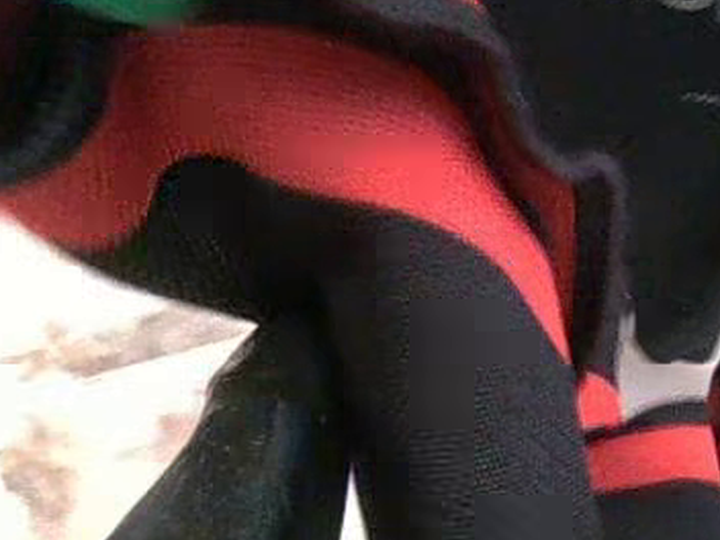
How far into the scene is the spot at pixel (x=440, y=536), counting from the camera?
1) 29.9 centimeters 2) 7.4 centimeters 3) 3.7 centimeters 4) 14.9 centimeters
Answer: 2
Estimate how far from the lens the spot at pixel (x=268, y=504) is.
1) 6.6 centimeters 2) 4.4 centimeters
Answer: 1
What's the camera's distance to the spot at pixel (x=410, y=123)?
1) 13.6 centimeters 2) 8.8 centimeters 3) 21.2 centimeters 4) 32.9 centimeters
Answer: 2
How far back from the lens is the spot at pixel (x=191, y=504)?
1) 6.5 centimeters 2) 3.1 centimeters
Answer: 1
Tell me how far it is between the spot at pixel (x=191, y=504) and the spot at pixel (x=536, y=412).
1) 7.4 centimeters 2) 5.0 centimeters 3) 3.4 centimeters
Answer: 3
